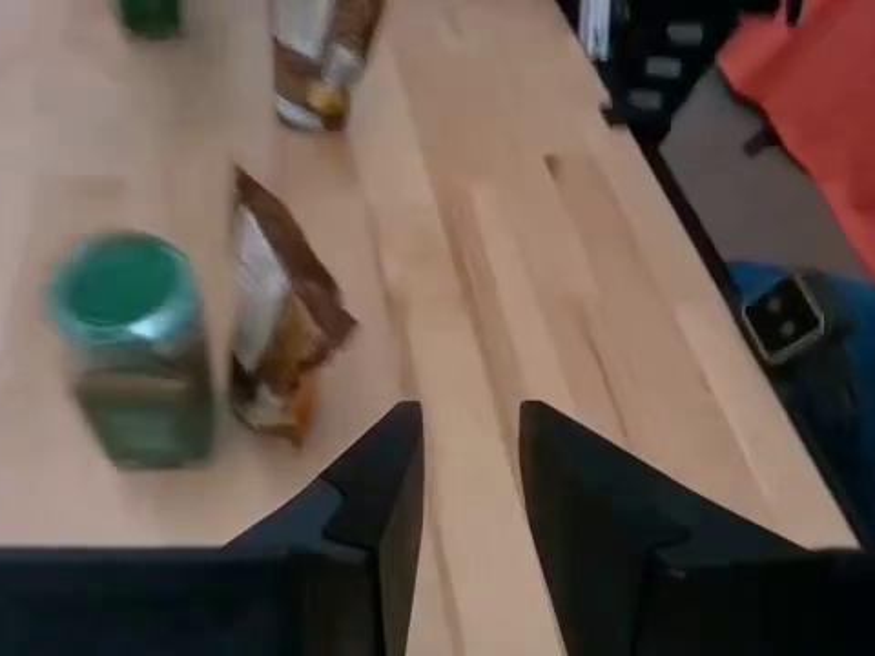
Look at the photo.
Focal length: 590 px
[request] alignment move for the green-lidded jar at (x=123, y=294) (cm)? Use signs: + is right and down.
[reply] [-9.9, -0.6]
[request] What is the projected distance from the fingertips to the green-lidded jar at (x=123, y=294) along the approach direction (cm)?
[reply] 7.5
[request] depth of the packet at (x=292, y=319)
In cm, please.
[reply] 20.0
